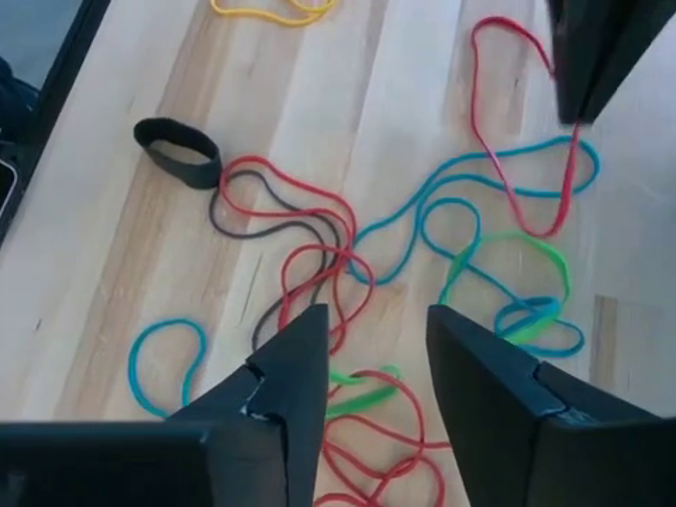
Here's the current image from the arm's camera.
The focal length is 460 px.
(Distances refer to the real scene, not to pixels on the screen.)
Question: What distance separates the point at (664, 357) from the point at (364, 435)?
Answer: 14.1 centimetres.

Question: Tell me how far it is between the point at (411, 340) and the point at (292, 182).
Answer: 10.5 centimetres.

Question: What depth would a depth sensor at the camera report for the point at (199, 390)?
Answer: 22.4 centimetres.

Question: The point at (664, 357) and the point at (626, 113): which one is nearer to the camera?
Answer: The point at (664, 357).

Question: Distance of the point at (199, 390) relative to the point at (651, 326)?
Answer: 21.6 centimetres.

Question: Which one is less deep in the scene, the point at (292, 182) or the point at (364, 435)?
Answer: The point at (364, 435).

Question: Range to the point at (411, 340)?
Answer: 21.9 centimetres.

